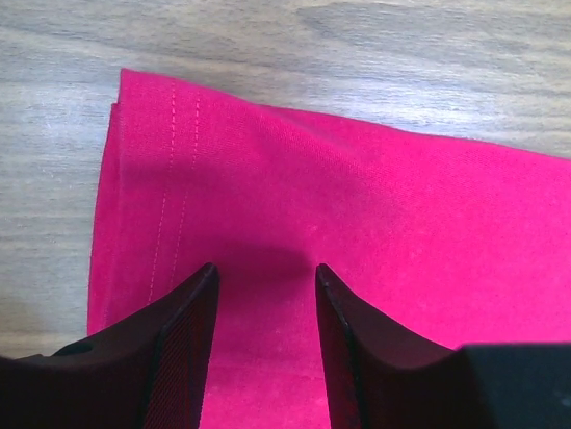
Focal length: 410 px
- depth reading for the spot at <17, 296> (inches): 5.6
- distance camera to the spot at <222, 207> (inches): 5.5
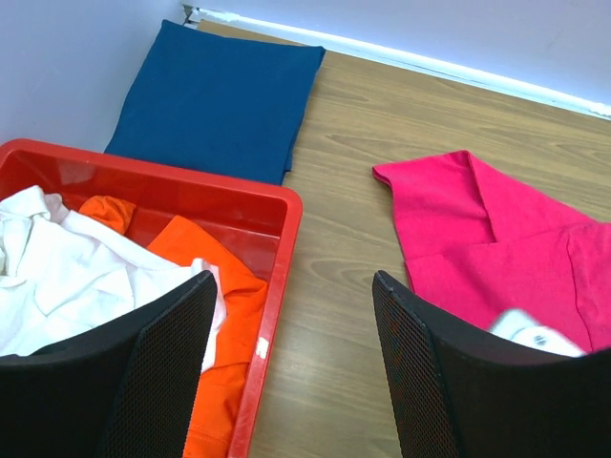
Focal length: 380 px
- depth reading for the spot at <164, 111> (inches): 16.9
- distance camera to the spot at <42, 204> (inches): 13.7
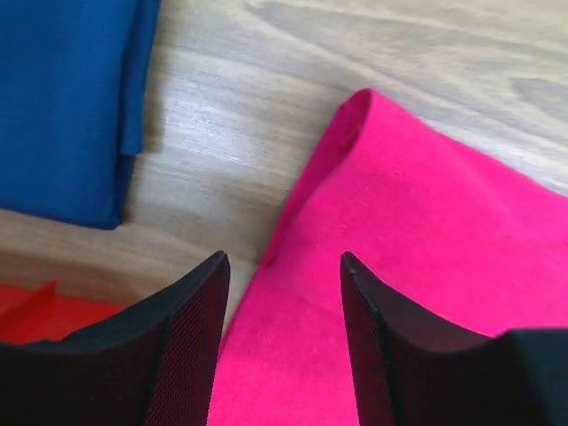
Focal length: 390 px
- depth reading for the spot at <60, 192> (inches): 6.2
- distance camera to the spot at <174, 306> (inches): 3.7
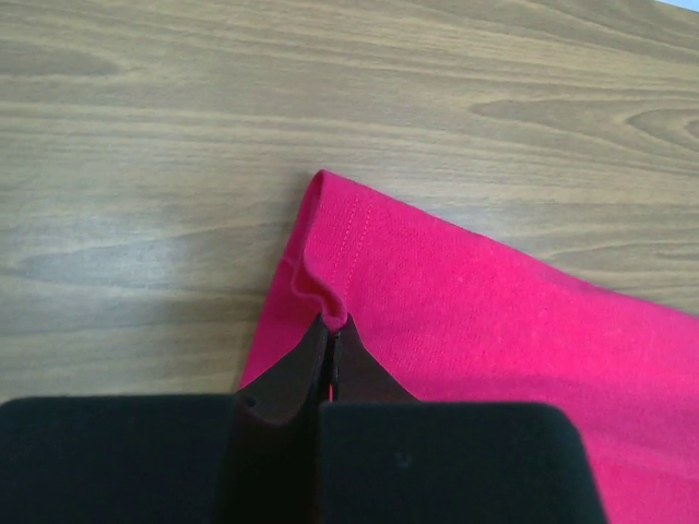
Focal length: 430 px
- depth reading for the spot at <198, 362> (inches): 6.7
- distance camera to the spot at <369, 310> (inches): 7.3
